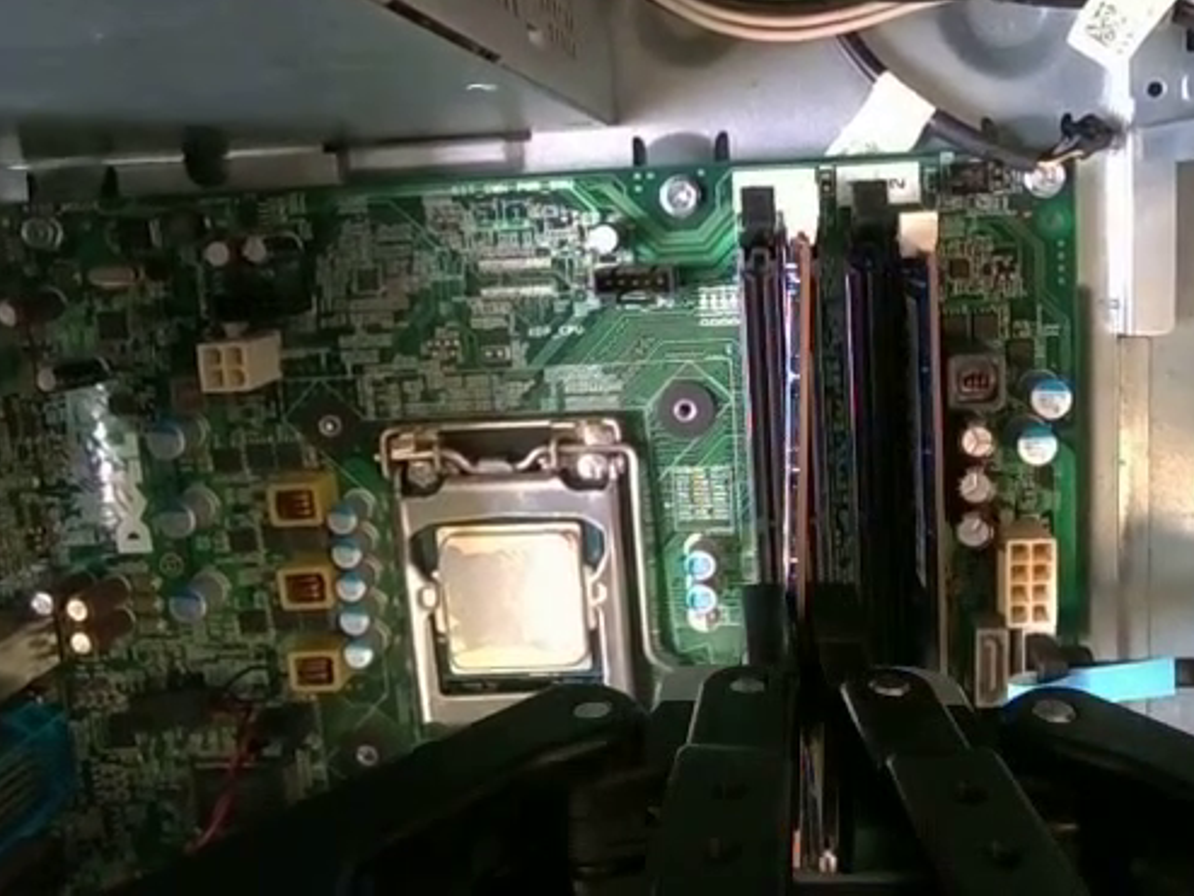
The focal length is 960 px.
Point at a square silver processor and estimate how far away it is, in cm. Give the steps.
Location: (511, 580)
Edges: (440, 602), (584, 595)
Apparent span = sqrt((584 - 440)^2 + (602 - 595)^2) = 144 px
Real span: about 3.1 cm
Depth = focal length * real span / apparent span = 960 * 3.1 / 144 = 20.7 cm
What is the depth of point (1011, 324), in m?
0.19
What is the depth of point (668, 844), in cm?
8.1
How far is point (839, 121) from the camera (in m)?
0.20
